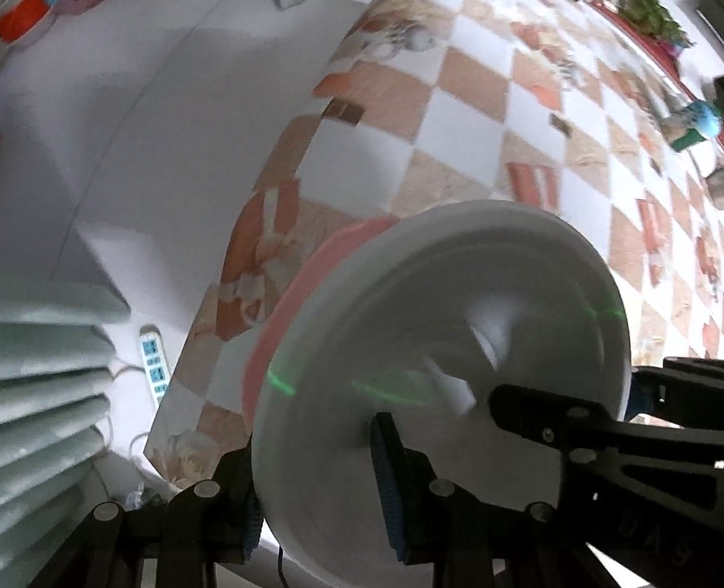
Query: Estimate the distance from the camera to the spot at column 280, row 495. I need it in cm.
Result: ~8.2 centimetres.
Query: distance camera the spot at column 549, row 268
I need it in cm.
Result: ~11.1 centimetres.
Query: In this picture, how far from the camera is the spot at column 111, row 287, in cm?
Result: ~68.3 centimetres.
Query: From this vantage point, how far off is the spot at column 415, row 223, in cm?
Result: ~8.6 centimetres.
